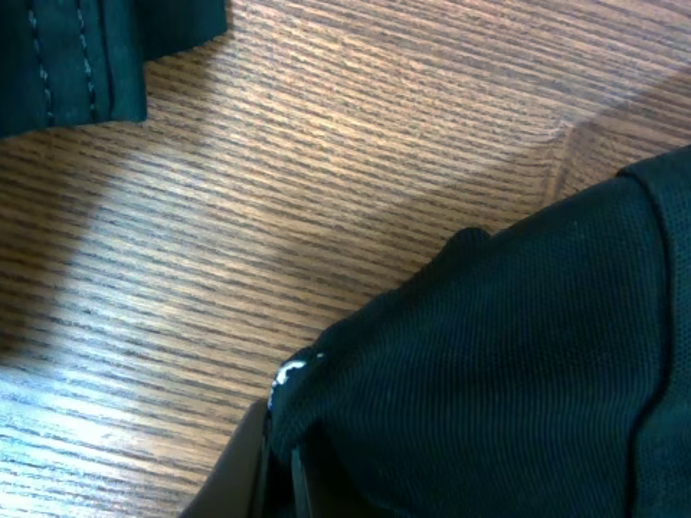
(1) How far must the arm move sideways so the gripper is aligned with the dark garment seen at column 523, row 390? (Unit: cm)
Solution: 5cm to the right, approximately.
